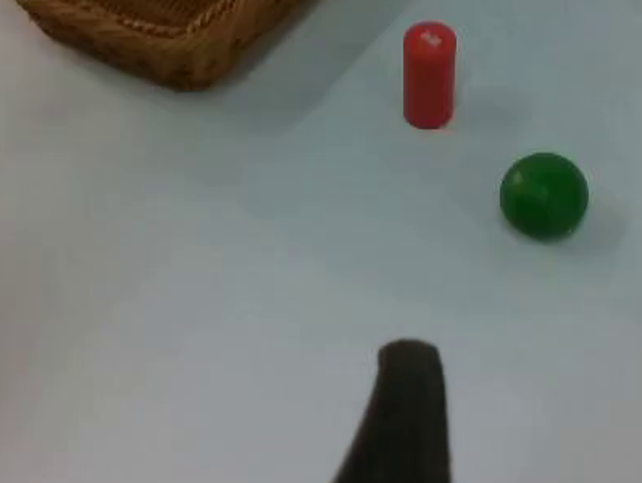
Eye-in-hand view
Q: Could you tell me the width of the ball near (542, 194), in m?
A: 0.04 meters
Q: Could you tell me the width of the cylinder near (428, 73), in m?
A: 0.03 meters
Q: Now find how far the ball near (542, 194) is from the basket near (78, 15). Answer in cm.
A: 27 centimeters
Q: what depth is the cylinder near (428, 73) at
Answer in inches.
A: 21 inches
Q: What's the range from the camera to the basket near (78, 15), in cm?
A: 55 centimeters
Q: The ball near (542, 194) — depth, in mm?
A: 483 millimeters
